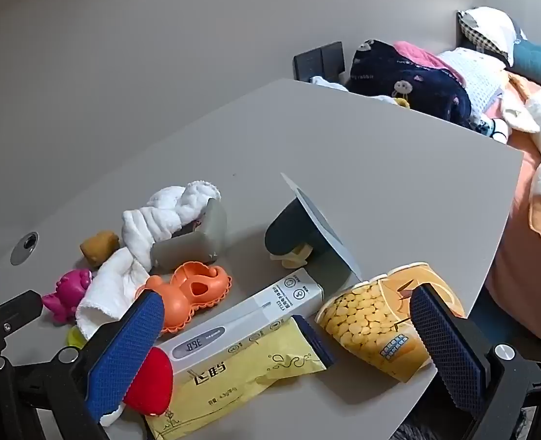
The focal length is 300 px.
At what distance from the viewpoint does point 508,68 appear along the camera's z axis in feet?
3.697

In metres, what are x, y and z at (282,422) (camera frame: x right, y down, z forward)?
(0.006, 0.136, 0.167)

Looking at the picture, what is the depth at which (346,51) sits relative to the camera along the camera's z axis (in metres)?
0.689

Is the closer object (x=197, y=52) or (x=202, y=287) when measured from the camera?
(x=202, y=287)

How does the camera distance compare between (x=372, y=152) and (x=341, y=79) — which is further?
(x=341, y=79)

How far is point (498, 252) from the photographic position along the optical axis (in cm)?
67.0

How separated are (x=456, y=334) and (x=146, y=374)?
0.546ft

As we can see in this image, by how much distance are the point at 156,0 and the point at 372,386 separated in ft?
1.762

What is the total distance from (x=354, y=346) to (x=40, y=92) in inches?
18.51

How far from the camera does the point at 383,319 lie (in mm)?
179

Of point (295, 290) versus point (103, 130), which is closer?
point (295, 290)

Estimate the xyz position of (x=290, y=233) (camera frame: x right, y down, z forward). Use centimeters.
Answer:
(1.5, 1.0, 23.0)

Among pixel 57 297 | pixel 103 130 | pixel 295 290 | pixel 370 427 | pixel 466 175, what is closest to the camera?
pixel 370 427

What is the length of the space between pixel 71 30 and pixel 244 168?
0.327 m

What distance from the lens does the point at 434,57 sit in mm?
609

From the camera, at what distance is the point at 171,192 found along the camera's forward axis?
12.50 inches

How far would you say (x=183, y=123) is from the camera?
0.494 meters

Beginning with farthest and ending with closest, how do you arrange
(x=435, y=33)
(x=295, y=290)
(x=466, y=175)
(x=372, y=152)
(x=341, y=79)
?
(x=435, y=33)
(x=341, y=79)
(x=372, y=152)
(x=466, y=175)
(x=295, y=290)

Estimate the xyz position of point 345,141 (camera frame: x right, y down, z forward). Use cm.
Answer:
(10.0, -10.5, 38.2)

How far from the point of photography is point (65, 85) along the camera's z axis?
1.053ft

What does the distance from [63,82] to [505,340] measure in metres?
1.328

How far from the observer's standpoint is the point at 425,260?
235mm

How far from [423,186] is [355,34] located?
61.0 cm
